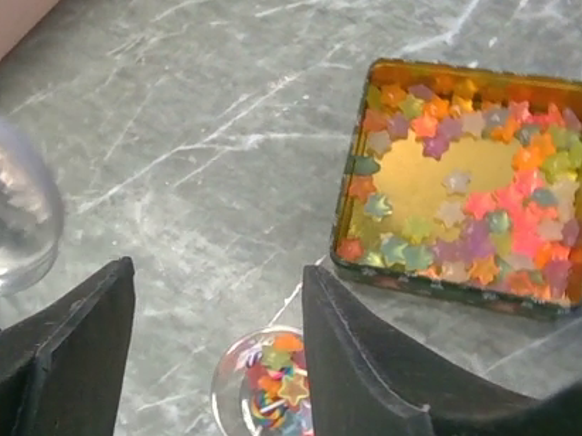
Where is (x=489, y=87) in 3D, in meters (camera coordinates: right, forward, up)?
(0.155, 0.495, 0.104)

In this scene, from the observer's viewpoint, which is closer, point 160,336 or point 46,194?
point 46,194

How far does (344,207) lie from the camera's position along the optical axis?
0.467 metres

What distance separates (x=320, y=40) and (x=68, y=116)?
0.247 meters

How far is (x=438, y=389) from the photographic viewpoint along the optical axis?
7.5 cm

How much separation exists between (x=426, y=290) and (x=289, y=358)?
11.2 cm

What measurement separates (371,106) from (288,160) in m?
0.083

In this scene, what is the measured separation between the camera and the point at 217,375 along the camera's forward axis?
0.475 metres

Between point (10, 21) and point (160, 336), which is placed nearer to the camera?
point (160, 336)

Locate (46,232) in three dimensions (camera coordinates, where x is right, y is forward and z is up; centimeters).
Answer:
(-8.1, 19.7, -0.5)

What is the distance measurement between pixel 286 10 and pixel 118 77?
0.565ft

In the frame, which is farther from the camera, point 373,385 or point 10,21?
point 10,21

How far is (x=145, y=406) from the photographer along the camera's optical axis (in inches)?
18.64

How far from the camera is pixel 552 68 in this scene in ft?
1.729

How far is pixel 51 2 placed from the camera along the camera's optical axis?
591mm

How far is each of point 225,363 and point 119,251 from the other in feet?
0.437

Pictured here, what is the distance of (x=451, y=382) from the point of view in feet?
0.259

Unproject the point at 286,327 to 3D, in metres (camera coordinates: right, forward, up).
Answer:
(-0.005, 0.481, -0.085)

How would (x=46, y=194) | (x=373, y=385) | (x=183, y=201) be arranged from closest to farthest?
(x=373, y=385), (x=46, y=194), (x=183, y=201)

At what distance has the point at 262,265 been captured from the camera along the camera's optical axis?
0.499m

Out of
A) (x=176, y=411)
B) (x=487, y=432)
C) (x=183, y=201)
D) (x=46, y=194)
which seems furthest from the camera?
(x=183, y=201)

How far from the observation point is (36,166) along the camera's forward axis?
0.184m

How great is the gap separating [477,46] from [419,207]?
160 mm
